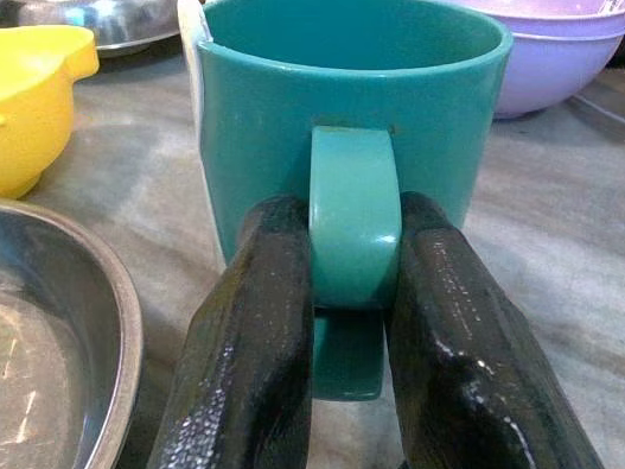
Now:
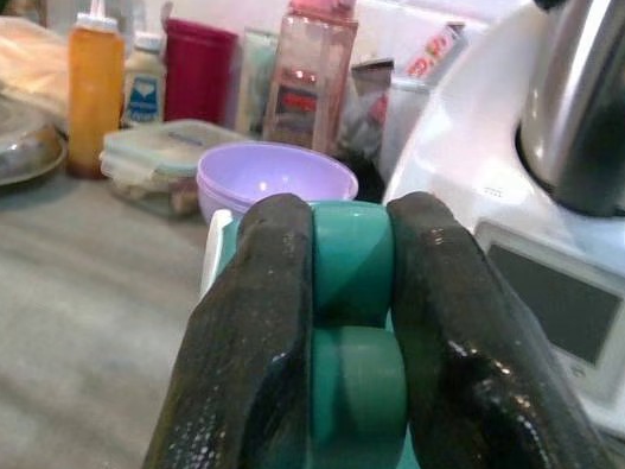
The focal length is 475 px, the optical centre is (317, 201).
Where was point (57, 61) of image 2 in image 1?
out of view
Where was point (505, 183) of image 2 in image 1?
out of view
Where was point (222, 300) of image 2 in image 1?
on the gripper
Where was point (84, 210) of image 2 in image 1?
hidden
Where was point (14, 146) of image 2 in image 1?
out of view
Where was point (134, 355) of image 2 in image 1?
hidden
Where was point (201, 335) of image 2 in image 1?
on the gripper
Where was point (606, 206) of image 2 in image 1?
out of view
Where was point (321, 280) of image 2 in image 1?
moved
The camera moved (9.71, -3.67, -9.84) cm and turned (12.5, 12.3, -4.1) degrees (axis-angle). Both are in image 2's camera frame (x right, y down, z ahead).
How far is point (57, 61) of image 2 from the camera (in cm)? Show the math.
Match in image 1: out of view, so can't triangulate
Depth by eye ≈ 55.2 cm
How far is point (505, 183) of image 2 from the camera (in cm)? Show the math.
Match in image 1: out of view, so can't triangulate
Depth by eye ≈ 38.9 cm
